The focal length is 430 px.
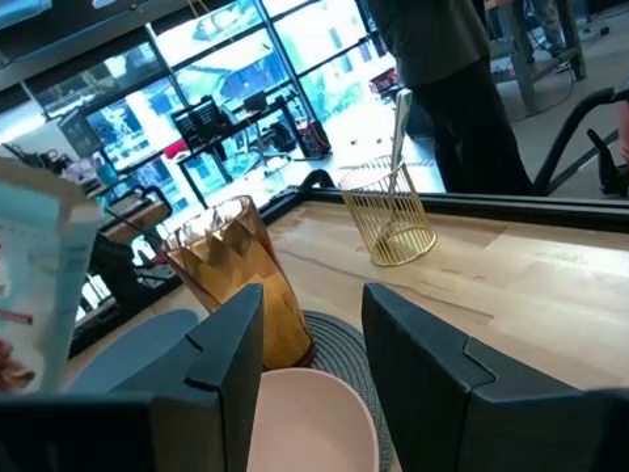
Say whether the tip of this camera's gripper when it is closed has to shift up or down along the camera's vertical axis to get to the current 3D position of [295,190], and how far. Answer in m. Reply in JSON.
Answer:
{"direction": "up", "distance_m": 0.107}

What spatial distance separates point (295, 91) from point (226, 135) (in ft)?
2.571

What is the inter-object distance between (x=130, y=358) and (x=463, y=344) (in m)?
0.531

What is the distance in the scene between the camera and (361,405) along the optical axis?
0.935 ft

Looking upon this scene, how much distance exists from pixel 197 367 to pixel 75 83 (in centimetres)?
421.6

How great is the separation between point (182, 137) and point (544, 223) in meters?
3.636

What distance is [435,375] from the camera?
0.070m

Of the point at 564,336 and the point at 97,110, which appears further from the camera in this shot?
the point at 97,110

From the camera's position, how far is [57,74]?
11.294ft

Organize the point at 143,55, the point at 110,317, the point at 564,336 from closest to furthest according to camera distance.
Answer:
the point at 564,336
the point at 110,317
the point at 143,55

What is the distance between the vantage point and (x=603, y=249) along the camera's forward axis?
366mm

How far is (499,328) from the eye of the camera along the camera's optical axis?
0.335m

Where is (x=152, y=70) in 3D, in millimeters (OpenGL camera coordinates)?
(-1449, 1481, -3683)

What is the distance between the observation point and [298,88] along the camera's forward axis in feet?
12.977

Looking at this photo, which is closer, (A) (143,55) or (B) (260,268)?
(B) (260,268)

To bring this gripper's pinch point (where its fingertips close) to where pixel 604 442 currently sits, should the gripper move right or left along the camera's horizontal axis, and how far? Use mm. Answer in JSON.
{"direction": "right", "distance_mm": 24}

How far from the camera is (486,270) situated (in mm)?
408

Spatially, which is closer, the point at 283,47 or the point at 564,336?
the point at 564,336

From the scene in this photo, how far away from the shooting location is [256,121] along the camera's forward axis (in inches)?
151.50

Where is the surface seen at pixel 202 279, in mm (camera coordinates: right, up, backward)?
(-93, -36, -347)

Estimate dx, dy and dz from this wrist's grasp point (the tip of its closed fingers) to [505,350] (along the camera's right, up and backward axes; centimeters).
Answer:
(13.3, -6.3, -20.3)

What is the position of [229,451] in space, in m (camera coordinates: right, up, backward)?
(-0.013, -0.033, -0.065)

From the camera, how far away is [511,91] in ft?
10.423

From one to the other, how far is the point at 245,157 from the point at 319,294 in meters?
3.497

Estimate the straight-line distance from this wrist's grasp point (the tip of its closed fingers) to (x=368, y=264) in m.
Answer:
0.403

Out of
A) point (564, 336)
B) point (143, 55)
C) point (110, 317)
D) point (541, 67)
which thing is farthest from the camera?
point (143, 55)

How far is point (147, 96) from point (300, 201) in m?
3.303
